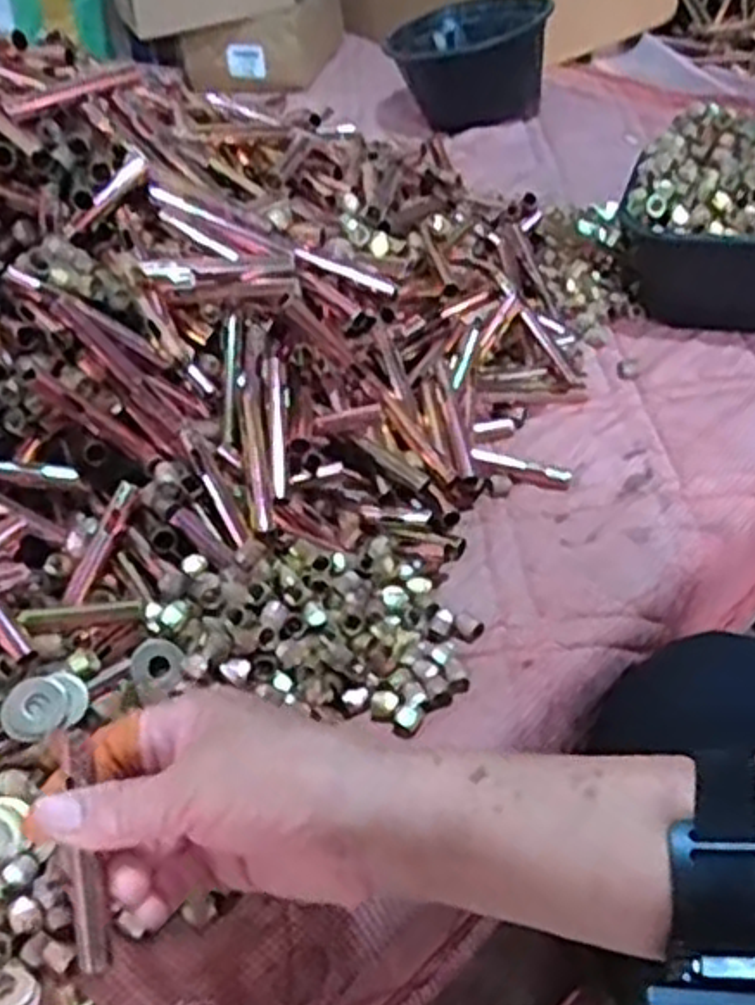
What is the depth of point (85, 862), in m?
0.351
